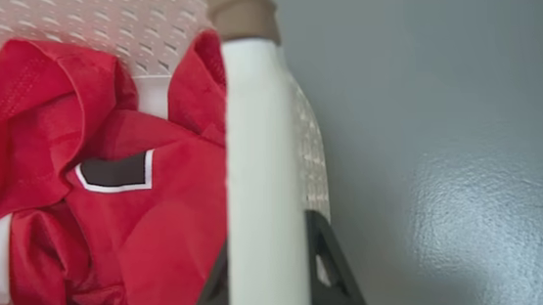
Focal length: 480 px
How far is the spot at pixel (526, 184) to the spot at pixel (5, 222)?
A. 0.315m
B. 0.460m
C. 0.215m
C.
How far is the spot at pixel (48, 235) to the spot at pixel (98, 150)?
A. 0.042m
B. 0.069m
A.
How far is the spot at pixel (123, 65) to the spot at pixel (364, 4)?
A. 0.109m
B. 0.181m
A.
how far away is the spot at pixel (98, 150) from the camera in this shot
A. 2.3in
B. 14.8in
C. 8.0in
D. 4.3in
C.
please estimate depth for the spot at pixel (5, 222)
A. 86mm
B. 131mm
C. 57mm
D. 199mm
D.
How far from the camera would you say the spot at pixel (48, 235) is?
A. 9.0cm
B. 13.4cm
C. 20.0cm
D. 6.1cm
C.
